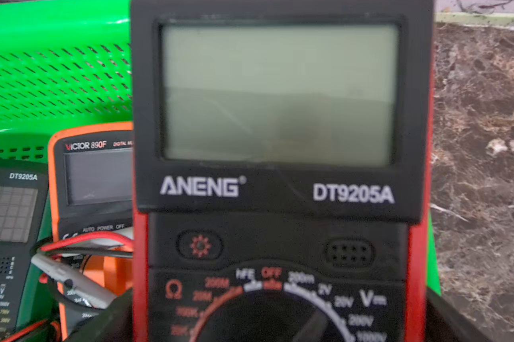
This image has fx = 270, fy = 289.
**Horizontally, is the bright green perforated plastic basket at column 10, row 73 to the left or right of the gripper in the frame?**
left

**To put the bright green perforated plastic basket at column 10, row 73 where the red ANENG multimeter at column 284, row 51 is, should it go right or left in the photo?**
right

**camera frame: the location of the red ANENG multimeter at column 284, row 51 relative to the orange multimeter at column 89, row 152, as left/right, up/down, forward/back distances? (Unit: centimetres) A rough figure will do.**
12 to the right; 3 up; 10 back

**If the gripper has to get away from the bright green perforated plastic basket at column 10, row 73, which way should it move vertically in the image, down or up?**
down

